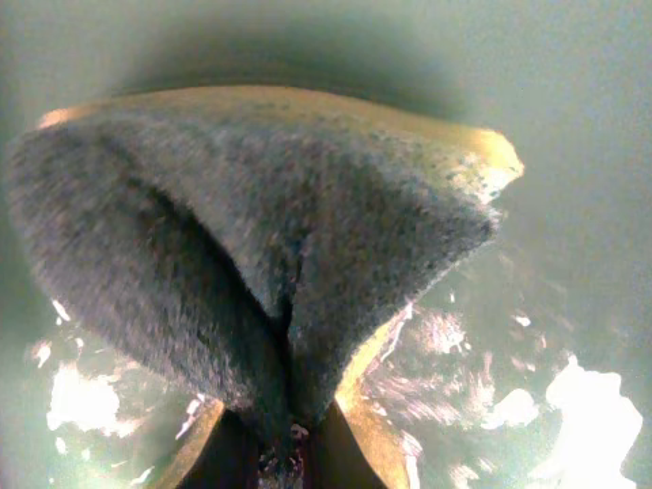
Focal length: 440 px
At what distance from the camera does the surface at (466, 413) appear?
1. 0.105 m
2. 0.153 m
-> 1
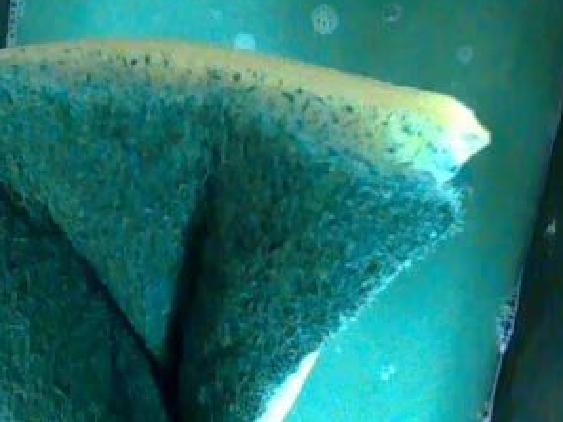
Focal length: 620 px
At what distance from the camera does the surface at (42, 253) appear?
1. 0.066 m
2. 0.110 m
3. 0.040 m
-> 1
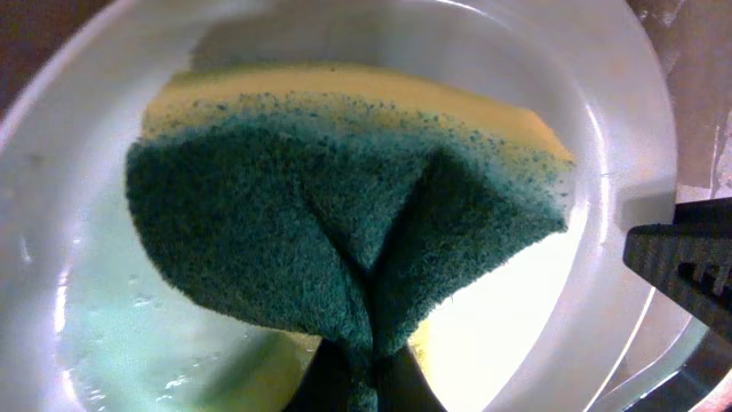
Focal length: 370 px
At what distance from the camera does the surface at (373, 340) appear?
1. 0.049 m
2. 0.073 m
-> 2
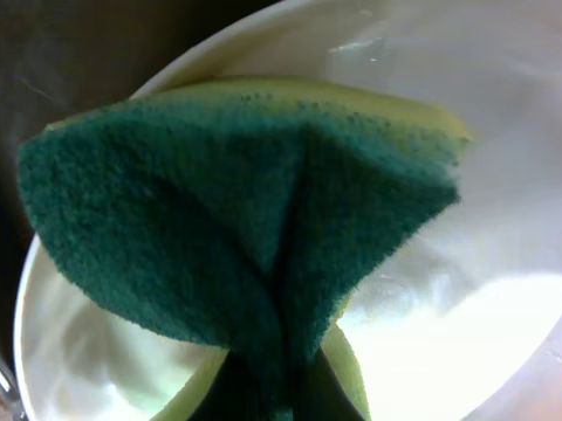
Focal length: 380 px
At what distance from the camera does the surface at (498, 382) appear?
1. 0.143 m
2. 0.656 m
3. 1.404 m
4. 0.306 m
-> 1
